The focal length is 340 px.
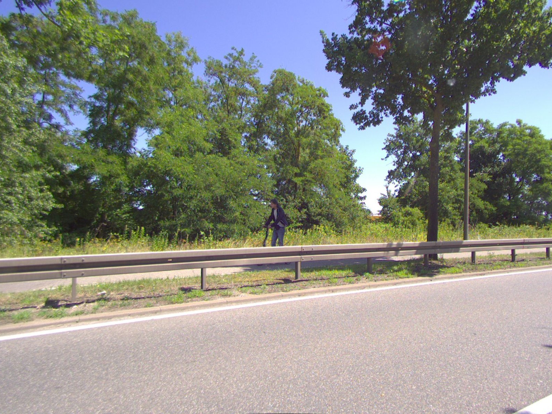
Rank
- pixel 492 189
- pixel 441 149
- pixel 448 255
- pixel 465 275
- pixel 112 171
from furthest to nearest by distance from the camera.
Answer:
1. pixel 492 189
2. pixel 441 149
3. pixel 112 171
4. pixel 448 255
5. pixel 465 275

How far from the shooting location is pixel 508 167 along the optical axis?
105 ft

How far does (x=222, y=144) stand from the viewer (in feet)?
62.3

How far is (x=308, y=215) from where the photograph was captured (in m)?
21.8

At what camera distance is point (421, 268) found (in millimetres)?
8324

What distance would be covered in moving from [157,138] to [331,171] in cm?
1090

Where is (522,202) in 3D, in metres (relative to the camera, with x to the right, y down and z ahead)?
(22.05, -0.39, 29.77)

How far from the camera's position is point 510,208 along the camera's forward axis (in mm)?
31506

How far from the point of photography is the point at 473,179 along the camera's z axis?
29.8m

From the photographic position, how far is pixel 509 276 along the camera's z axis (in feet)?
25.7

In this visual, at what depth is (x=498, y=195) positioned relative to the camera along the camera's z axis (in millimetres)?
30061

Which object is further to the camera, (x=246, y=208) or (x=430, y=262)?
(x=246, y=208)

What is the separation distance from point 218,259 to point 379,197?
3874cm

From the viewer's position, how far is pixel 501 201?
97.5 ft

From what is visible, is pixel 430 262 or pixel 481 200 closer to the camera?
pixel 430 262

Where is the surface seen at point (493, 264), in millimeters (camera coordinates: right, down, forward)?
(5876, 1505, 9008)

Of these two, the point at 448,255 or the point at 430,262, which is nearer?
the point at 430,262

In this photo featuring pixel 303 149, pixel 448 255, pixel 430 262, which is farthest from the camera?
pixel 303 149

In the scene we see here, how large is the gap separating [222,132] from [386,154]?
18188mm

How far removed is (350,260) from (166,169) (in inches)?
376

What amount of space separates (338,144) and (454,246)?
2194 centimetres

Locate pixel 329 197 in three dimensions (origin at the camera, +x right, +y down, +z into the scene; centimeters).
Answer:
(402, -72, 2535)

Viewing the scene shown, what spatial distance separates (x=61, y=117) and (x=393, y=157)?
83.2ft
